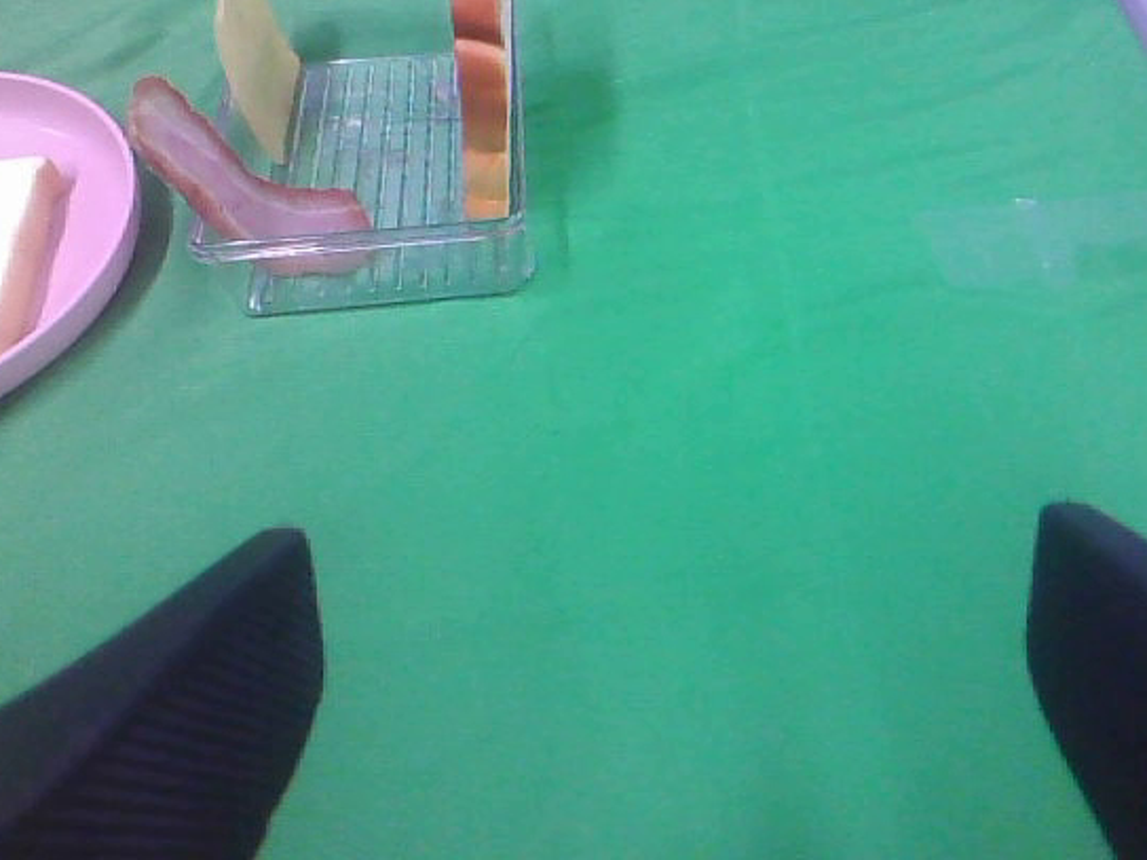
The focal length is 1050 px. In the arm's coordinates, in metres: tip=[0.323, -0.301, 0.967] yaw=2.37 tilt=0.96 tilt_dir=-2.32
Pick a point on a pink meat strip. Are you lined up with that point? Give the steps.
Pink meat strip: pixel (176, 140)
Spot straight below the gripper: below the image
Gap right in the image: about -0.189 m
Gap up in the image: about 0.247 m
Image right, in the arm's axes = (cos(yaw), sin(yaw)) = (cos(2.37), sin(2.37)) = (-0.717, 0.697)
Image up, in the arm's axes = (-sin(yaw), cos(yaw)) = (-0.697, -0.717)
Move = gap right * image right + gap up * image up = -0.189 * (-0.717, 0.697) + 0.247 * (-0.697, -0.717) = (-0.037, -0.309) m
New position = tip + move = (0.323, -0.301) + (-0.037, -0.309) = (0.286, -0.610) m
Length of the move = sqrt((-0.037)^2 + (-0.309)^2) = 0.311 m
Lined up (within 0.02 m)? 0.311 >= 0.02, so no
